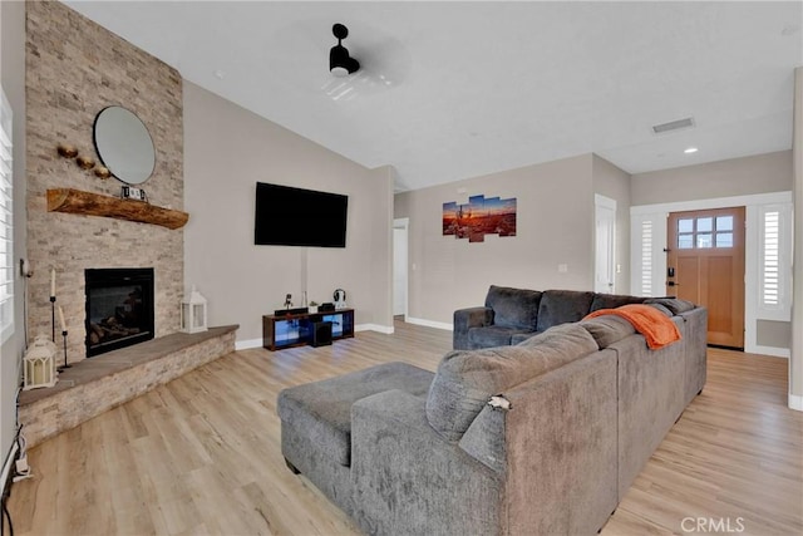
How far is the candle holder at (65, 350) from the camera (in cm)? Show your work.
Endpoints: (65, 330), (64, 370)
Physical span ≈ 32.3 cm
Apparent span = √((65 - 64)² + (370 - 330)²) = 40 px
Focal length ≈ 360 px
Distance = focal length · physical span / apparent span = 360 · 32.3 / 40 = 290.7 cm
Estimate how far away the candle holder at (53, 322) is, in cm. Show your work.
Endpoints: (52, 295), (52, 341)
Physical span ≈ 36.0 cm
Apparent span = 341 - 295 = 46 px
Distance = focal length · physical span / apparent span = 360 · 36.0 / 46 = 281.7 cm
